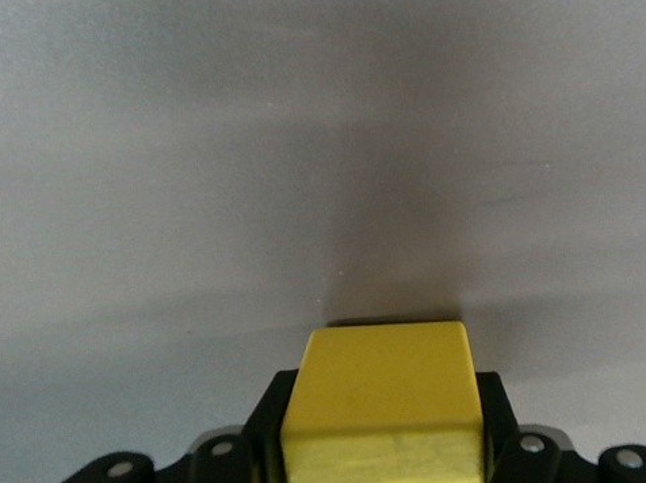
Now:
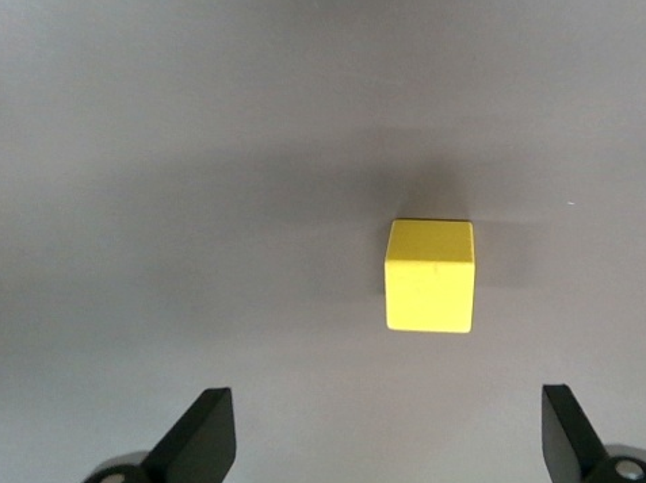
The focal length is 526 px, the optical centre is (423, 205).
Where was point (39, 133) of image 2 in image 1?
out of view
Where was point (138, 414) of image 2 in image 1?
out of view
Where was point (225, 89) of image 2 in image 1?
out of view
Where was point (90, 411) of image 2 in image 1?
out of view
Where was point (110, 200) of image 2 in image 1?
out of view
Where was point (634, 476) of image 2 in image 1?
on the gripper
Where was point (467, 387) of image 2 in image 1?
out of view
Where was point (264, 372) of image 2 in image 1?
out of view
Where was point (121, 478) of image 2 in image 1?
on the gripper
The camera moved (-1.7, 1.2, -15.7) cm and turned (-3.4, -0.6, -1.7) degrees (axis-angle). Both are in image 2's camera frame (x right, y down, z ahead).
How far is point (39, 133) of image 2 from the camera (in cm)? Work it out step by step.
Match in image 1: out of view, so can't triangulate
Depth by eye ≈ 31.3 cm
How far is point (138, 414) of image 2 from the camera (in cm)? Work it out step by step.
Match in image 1: out of view, so can't triangulate
Depth by eye ≈ 42.4 cm
